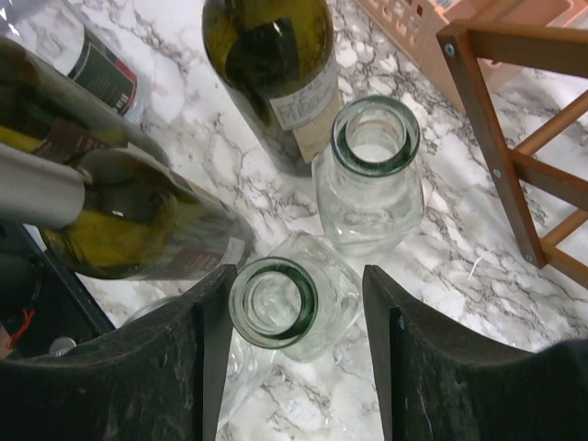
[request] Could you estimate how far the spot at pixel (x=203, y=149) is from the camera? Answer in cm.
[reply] 42.0 cm
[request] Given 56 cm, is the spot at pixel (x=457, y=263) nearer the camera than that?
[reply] Yes
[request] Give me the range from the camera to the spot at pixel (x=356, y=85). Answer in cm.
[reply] 40.5 cm
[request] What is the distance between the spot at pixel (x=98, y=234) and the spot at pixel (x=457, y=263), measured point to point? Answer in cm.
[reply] 30.0 cm
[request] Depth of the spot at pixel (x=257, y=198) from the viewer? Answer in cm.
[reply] 40.3 cm
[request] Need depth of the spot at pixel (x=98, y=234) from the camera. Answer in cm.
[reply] 19.6 cm
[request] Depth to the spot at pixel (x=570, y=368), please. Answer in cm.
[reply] 3.3 cm
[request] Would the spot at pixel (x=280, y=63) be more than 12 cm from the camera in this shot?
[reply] Yes
